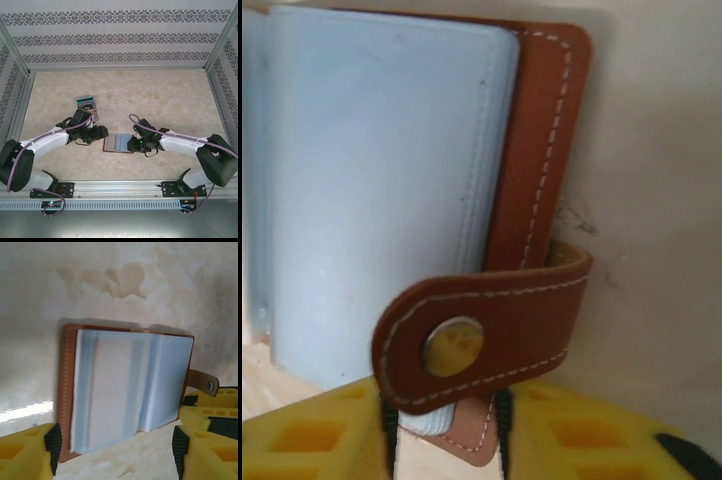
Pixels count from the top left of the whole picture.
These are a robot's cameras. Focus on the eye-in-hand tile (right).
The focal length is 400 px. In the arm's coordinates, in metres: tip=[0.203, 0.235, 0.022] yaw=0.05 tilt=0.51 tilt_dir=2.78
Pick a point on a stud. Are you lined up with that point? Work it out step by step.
Stud: pixel (450, 347)
Where the gripper would land: (452, 388)
Offset right in the image ≈ 0.011 m
Offset up in the image ≈ 0.027 m
Image right, in the arm's axes = (cos(yaw), sin(yaw)) = (cos(0.05), sin(0.05)) = (0.999, 0.050)
Image up, in the arm's axes = (-sin(yaw), cos(yaw)) = (-0.050, 0.999)
Move = offset right × image right + offset up × image up = 0.011 × (0.999, 0.050) + 0.027 × (-0.050, 0.999) = (0.010, 0.028) m
Target = tip + move = (0.203, 0.235) + (0.010, 0.028) = (0.213, 0.263) m
Length of the move = √(0.010² + 0.028²) = 0.030 m
Lined up (within 0.02 m)? 0.030 ≥ 0.02, so no
